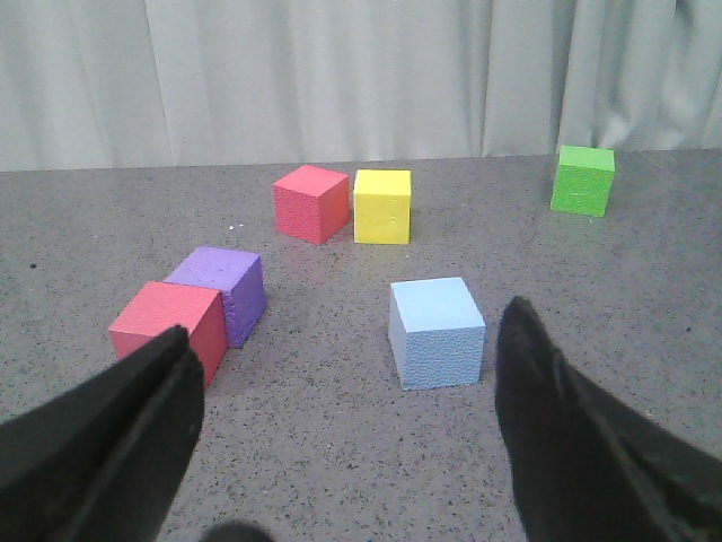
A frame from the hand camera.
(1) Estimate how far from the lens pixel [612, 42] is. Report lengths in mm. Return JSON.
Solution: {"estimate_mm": 750}
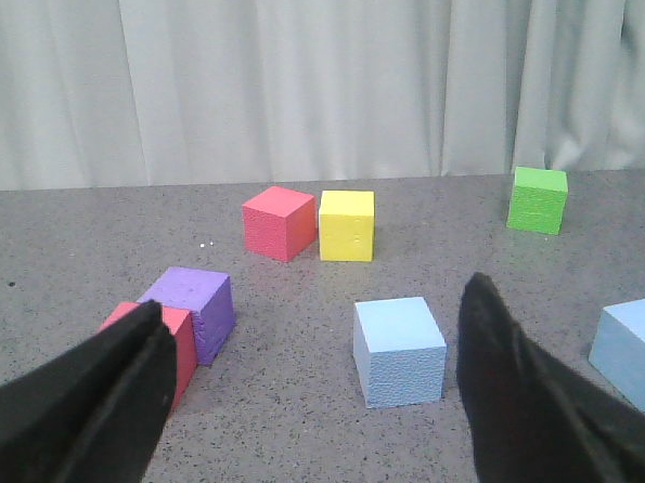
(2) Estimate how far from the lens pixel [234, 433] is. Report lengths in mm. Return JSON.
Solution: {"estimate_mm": 407}
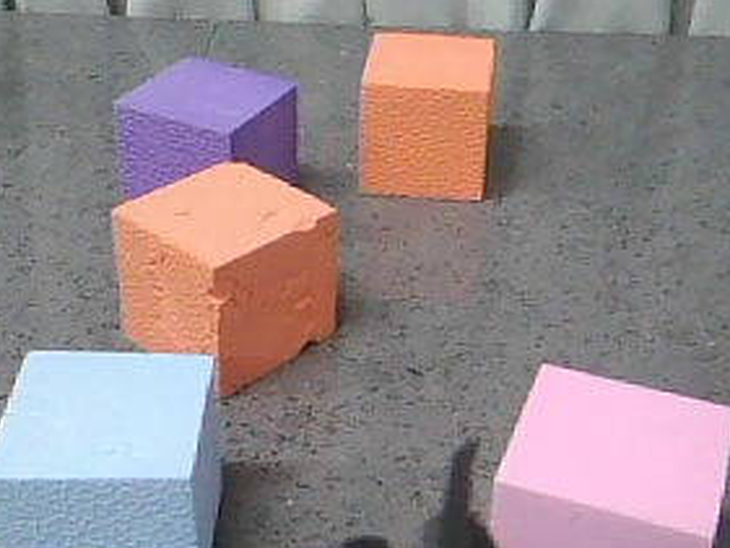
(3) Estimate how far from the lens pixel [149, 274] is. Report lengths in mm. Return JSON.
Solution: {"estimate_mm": 482}
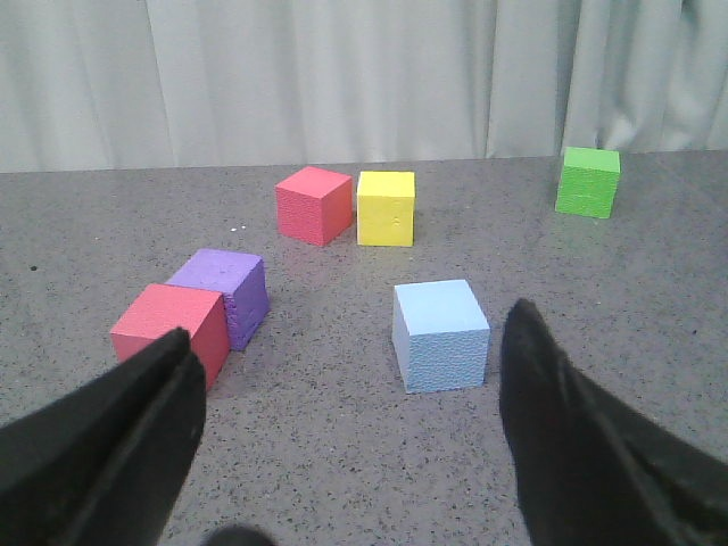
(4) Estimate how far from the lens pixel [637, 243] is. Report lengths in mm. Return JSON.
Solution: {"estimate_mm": 604}
